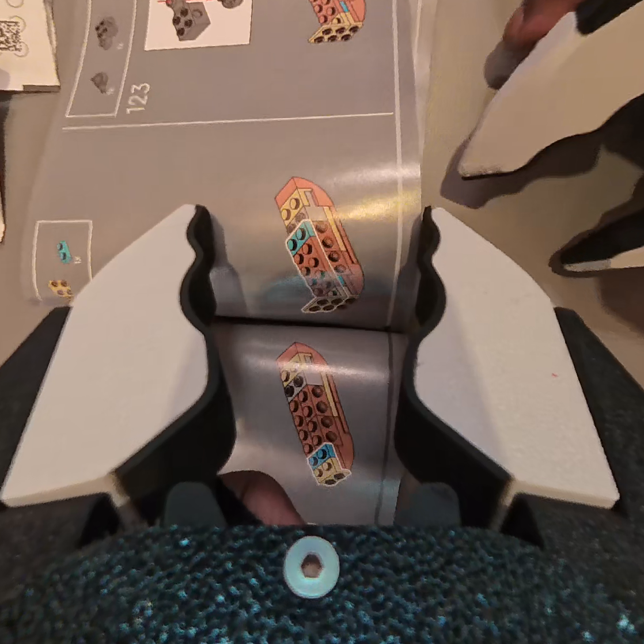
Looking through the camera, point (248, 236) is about 0.15 m away.
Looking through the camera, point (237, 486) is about 0.17 m away.
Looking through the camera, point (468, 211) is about 0.18 m away.
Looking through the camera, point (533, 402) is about 0.07 m away.
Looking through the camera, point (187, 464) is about 0.07 m away.
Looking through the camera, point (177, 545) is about 0.05 m away.
